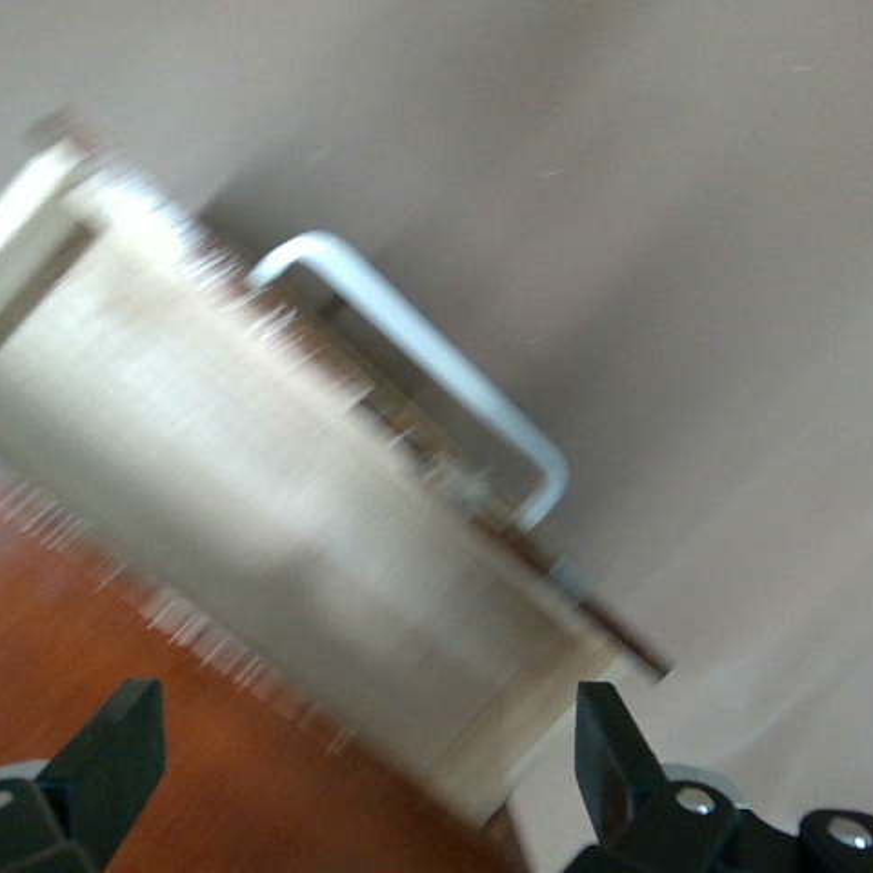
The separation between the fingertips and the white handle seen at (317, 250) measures 21 cm.
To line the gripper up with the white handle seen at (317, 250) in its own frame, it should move 3 cm left and 13 cm up.
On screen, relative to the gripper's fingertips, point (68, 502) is higher.
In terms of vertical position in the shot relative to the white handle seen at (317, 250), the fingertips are further down.
